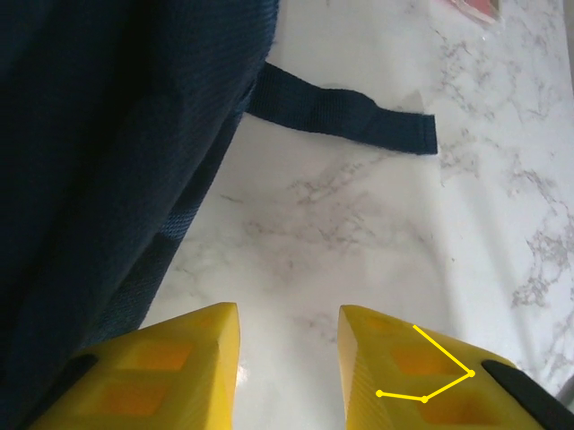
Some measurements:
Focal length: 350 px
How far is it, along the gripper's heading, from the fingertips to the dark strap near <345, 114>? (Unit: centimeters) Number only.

10.3

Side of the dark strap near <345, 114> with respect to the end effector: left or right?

right

